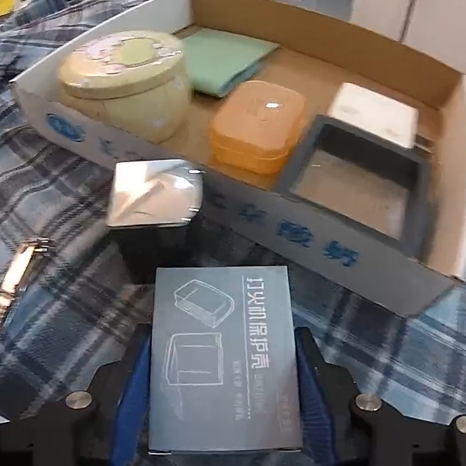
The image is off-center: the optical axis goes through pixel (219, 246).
Q: Provide the 3D position vector of the nail clipper in the camera's frame, axes x forward, y right, z up, in cm.
A: 13.7, -9.0, -1.6
